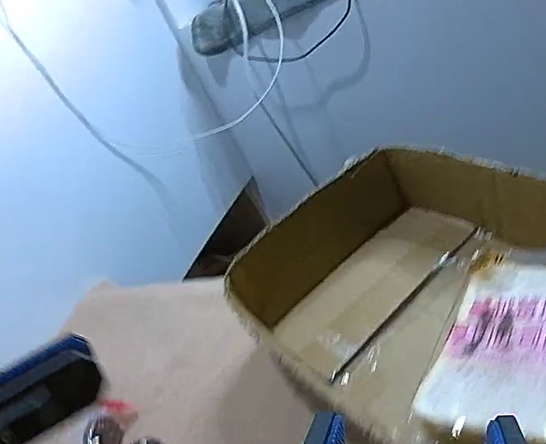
> Say the depth of the spot at (112, 436). Use a full sentence.
From the viewpoint of this photo, the spot at (112, 436) is 34.6 cm away.
> camera distance: the spot at (23, 327) less than the spot at (109, 2)? Write 1 for yes and 0 for no.
1
> What depth does the camera see the spot at (23, 99) at? Use a full sentence.
Relative to the camera, the spot at (23, 99) sits at a depth of 55.9 cm.
> Please tell me the depth of the spot at (281, 436) as seen from the camera. Use a full sentence.
The spot at (281, 436) appears at a camera distance of 27.9 cm.
> I need to know: is the spot at (449, 40) nearer the camera than the spot at (232, 301) is? Write 1 for yes and 0 for no.
0
> If I drew a straight line from the spot at (109, 2) to the spot at (23, 99), how long would it be? Use a full sentence.
The spot at (23, 99) lies at a distance from the spot at (109, 2) of about 21.6 cm.
> Between the spot at (23, 327) and the spot at (281, 436), what's the distance? Use a full sentence.
The real-world distance between the spot at (23, 327) and the spot at (281, 436) is approximately 40.9 cm.
